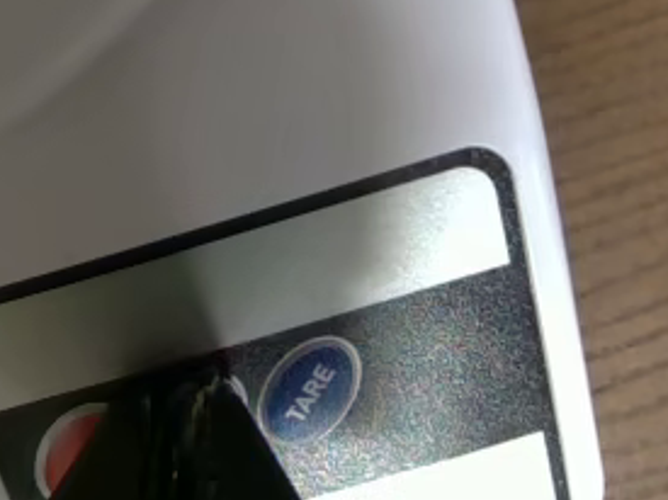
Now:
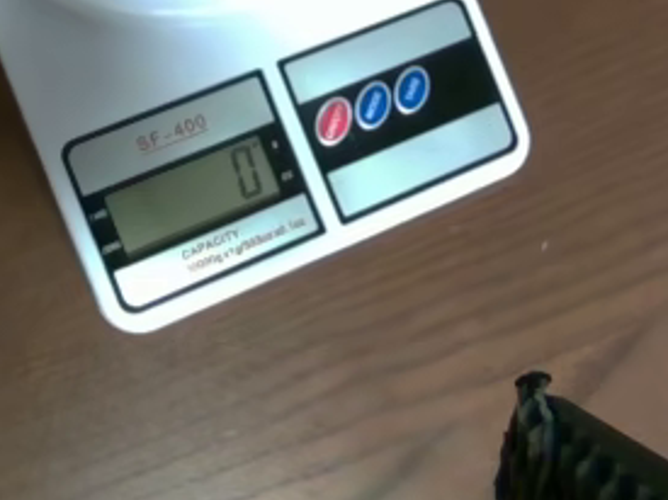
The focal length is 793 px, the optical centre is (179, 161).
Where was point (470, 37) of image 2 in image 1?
[505, 265]
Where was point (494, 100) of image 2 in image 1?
[528, 425]
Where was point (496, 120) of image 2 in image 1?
[525, 469]
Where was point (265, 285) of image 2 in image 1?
out of view
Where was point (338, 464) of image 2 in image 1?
out of view
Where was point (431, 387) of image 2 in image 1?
out of view
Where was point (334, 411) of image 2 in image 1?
out of view
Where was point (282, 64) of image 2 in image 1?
out of view
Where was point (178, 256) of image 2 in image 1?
out of view
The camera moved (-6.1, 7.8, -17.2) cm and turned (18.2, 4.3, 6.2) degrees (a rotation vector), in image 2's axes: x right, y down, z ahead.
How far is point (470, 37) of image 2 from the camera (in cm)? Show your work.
Same point in image 1: (505, 265)
Lens distortion: small
Corrected for the turn = (505, 265) rotated by (-18.2, -4.3, -6.2) degrees = (487, 497)
Shift in y = 497 - 37 = 460 px
Pixels from centre = 497 - 161 = 336 px
Depth = (focal length * move down - pixels from centre * move ahead) / shift = (793 * 7.8 - 336 * (-17.2)) / 460 = (6185.4 - (-5779.2)) / 460 = 11964.6 / 460 = 26.0 cm
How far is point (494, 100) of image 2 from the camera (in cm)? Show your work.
Same point in image 1: (528, 425)
Lens distortion: small
Corrected for the turn = (528, 425) rotated by (-18.2, -4.3, -6.2) degrees = (555, 688)
Shift in y = 688 - 100 = 588 px
Pixels from centre = 688 - 161 = 527 px
Depth = (focal length * move down - pixels from centre * move ahead) / shift = (793 * 7.8 - 527 * (-17.2)) / 588 = (6185.4 - (-9064.4)) / 588 = 15249.8 / 588 = 25.9 cm
